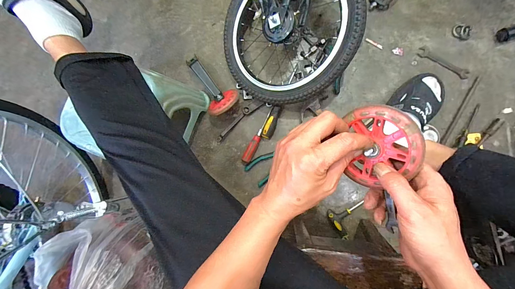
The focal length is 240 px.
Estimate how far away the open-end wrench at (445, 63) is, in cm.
65.2
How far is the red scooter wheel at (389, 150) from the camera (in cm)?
28.7
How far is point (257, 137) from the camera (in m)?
0.691
